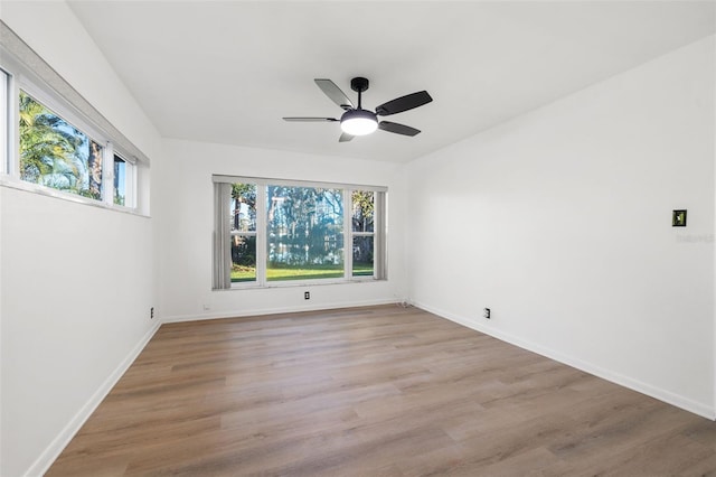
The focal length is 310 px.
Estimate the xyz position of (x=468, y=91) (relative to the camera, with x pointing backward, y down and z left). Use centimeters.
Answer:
(-282, -134, -101)

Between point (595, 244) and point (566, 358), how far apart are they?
1110 mm

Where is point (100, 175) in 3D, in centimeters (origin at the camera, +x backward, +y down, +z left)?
(-249, -51, 208)

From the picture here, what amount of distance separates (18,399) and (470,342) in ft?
11.6

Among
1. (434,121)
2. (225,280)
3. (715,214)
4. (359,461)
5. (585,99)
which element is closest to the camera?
(359,461)

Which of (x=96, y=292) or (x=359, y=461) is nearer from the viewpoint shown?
(x=359, y=461)

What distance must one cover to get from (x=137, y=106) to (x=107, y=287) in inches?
71.8

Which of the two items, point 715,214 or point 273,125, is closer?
point 715,214

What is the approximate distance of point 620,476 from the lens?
1.56 meters

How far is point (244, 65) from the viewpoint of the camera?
2395 millimetres

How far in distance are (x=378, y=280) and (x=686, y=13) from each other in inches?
175

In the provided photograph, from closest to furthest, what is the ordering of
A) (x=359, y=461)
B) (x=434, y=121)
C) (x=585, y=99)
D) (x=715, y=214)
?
(x=359, y=461), (x=715, y=214), (x=585, y=99), (x=434, y=121)

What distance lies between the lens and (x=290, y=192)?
16.5 feet

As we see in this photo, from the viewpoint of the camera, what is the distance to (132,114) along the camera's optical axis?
2.90 m

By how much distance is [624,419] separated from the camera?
2049mm

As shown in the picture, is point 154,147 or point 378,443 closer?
point 378,443

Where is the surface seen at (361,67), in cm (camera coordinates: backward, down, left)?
(-239, -132, -3)

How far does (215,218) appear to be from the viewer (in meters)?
4.48

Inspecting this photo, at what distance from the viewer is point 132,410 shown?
211cm

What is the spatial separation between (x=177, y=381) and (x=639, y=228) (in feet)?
12.8

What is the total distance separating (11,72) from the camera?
1477 mm

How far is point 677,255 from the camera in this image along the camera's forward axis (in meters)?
2.22

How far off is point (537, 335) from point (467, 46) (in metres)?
2.80
